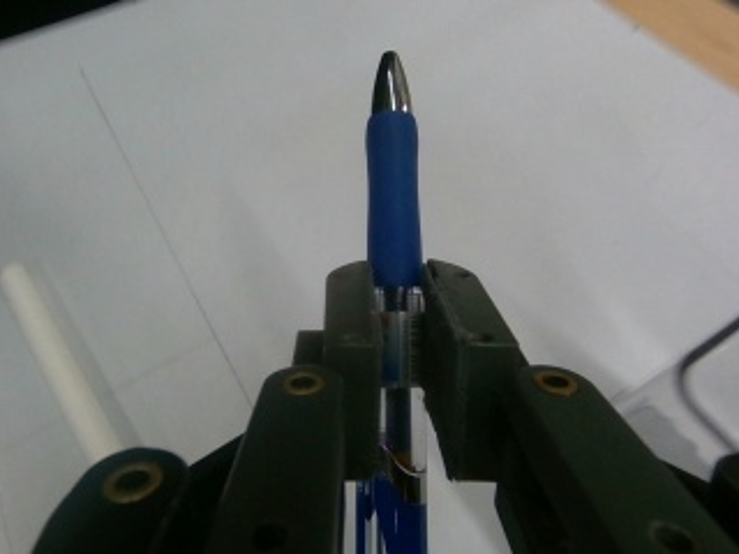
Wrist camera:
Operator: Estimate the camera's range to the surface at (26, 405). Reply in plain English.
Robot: 190mm, roughly.
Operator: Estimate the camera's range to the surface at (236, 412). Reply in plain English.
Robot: 190mm, roughly.
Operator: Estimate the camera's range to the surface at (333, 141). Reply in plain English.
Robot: 261mm, roughly.
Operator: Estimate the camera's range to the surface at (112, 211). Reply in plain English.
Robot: 238mm, roughly.
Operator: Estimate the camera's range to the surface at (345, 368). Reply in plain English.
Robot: 77mm, roughly.
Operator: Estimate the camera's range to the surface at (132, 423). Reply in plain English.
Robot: 187mm, roughly.
